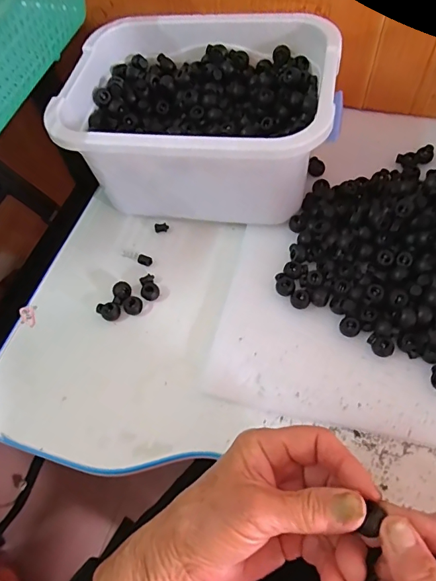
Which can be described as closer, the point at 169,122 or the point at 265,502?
the point at 265,502

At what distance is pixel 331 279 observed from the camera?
1.291 ft

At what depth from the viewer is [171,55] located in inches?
18.62

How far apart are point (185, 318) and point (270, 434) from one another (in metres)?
0.165

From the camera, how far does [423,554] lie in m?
0.207

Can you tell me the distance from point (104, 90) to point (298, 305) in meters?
0.292

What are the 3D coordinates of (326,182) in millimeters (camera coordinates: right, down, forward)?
(115, -115, 455)

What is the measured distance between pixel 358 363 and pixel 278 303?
86mm

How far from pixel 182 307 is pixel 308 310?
11.9cm

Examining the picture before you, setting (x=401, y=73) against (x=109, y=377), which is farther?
(x=401, y=73)

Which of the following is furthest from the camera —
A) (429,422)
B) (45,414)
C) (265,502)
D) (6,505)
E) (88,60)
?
(6,505)

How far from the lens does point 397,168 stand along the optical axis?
456mm

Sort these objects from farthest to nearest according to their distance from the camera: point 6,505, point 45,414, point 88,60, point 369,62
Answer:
point 6,505, point 369,62, point 88,60, point 45,414

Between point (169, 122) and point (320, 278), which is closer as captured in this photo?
point (320, 278)

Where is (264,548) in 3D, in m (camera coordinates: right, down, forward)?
(0.028, 0.155, 0.255)

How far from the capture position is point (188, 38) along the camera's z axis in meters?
0.450

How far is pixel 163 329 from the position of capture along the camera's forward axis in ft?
1.322

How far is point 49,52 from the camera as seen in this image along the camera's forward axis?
17.18 inches

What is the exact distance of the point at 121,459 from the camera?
0.342 metres

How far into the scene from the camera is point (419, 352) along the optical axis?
356 millimetres

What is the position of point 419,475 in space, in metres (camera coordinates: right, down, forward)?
(0.154, 0.141, 0.325)

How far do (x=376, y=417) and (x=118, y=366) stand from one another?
8.89 inches

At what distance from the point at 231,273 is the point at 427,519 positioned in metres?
0.256
